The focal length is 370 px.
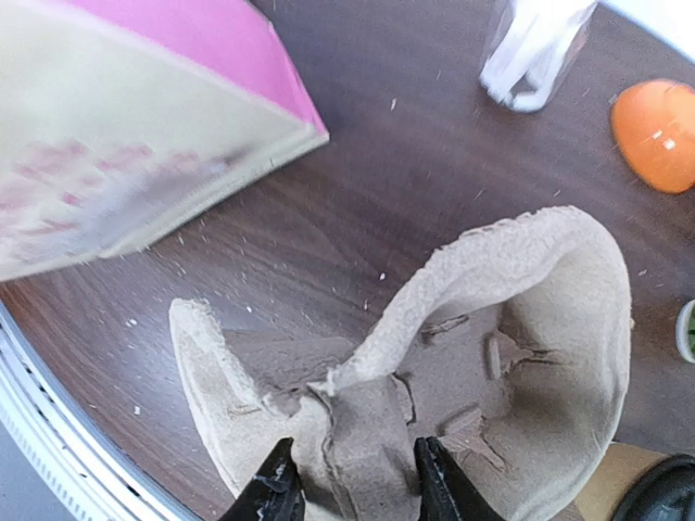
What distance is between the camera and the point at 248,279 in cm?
29.3

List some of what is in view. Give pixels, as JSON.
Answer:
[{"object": "beige pulp cup carrier", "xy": [478, 358]}]

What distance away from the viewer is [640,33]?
293 millimetres

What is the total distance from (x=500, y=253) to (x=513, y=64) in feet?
0.77

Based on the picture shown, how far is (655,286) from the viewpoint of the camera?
24.9 centimetres

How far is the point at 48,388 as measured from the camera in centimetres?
30.1

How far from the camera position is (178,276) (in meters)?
0.30

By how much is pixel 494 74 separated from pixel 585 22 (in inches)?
3.84

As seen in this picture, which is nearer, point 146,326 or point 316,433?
point 316,433

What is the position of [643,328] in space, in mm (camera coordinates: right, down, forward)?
(250, 61, 245)

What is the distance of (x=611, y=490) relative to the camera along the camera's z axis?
16.2cm

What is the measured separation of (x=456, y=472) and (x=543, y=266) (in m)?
0.06

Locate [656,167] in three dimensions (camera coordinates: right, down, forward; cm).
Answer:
(27.4, -8.1, 24.8)

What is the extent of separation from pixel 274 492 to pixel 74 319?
37.0cm

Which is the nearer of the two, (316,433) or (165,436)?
(316,433)

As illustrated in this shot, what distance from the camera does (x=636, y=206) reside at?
10.37 inches

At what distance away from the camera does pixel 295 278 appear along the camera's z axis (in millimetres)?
288

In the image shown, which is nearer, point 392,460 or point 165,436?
point 392,460
